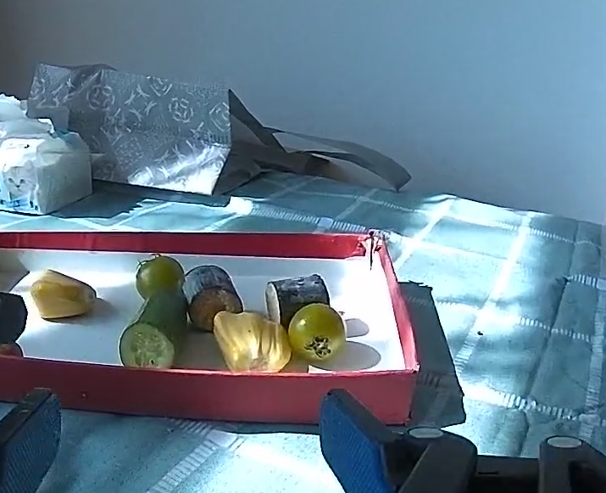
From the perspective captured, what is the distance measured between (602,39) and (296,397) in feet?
2.163

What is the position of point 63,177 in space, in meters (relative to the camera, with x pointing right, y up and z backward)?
(-0.254, 0.075, -0.643)

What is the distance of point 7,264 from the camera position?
0.479 metres

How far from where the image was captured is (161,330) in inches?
13.96

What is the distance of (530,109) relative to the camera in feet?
2.613

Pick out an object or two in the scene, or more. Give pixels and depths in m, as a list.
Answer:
- red tray (146, 384): 0.314 m

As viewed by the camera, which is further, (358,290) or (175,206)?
(175,206)

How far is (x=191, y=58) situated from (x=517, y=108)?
1.713 feet

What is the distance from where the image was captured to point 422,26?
82.7 cm

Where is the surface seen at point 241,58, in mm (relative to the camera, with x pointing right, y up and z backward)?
(-90, 293, -961)

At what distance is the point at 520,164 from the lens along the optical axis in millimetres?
824

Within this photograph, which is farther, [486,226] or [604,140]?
[604,140]

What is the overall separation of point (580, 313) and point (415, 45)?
19.86 inches

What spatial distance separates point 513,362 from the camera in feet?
1.283

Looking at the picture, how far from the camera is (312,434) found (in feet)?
1.049

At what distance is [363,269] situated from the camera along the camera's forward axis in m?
0.480

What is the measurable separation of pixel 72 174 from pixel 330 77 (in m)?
0.422

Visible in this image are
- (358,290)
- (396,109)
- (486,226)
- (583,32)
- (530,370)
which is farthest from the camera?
(396,109)
